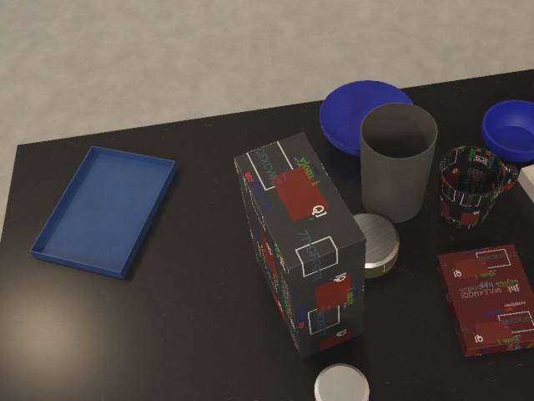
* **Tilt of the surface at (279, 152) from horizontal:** 0 degrees
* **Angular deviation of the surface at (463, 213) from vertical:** 6 degrees
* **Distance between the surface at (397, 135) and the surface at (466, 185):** 0.125 m
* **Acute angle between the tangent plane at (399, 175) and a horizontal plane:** 89 degrees
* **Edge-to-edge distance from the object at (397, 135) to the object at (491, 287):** 0.074 m
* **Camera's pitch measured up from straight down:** 36 degrees
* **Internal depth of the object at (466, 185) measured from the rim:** 0.081 m
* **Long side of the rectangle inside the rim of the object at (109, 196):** 0.196 m
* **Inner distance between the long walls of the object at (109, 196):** 0.140 m
